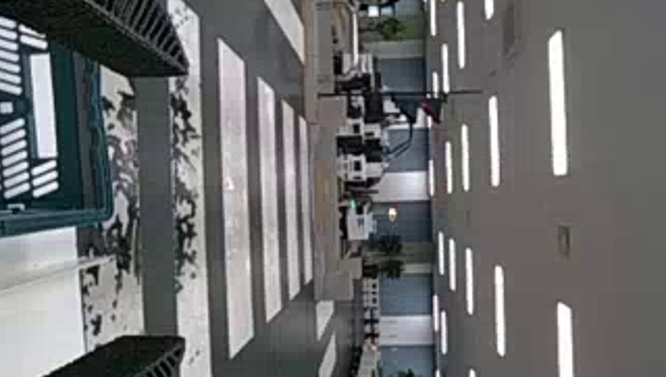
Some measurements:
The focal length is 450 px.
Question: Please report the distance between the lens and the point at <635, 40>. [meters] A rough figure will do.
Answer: The depth is 2.7 meters.

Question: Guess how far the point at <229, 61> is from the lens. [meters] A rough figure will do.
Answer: It's about 3.4 meters away.

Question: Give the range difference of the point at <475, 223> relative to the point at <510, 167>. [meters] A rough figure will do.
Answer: 2.2 meters more distance.

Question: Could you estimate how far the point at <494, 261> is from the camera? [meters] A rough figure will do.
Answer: 6.5 meters from the camera.

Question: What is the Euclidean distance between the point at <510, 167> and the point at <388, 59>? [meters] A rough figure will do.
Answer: They're about 9.3 meters apart.

